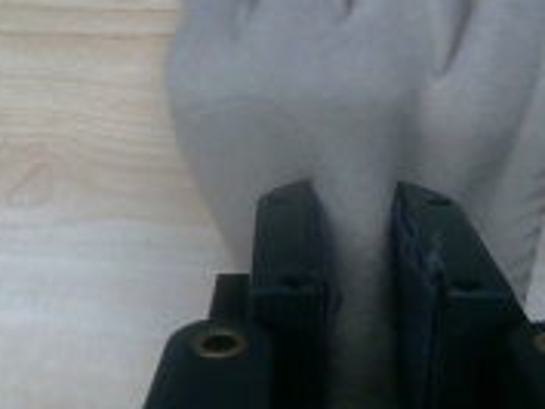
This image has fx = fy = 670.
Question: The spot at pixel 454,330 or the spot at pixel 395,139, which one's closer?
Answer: The spot at pixel 454,330.

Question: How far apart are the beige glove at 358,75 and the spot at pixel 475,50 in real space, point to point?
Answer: 0.030 m.

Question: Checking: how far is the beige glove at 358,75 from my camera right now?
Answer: 0.158 m.

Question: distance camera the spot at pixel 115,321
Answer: 0.162 m.

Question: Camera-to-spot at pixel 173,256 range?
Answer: 0.170 m.

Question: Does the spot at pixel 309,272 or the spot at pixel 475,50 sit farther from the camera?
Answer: The spot at pixel 475,50.

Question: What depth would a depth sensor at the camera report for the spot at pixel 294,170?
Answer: 0.149 m.

